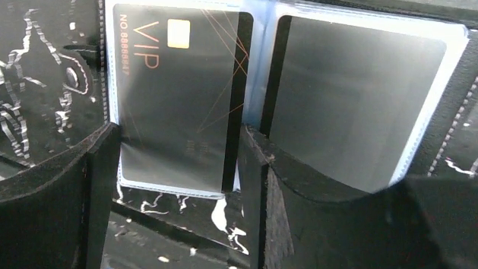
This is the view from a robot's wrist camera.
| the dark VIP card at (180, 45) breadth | 5.2 centimetres. |
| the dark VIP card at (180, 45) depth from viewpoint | 12.7 centimetres. |
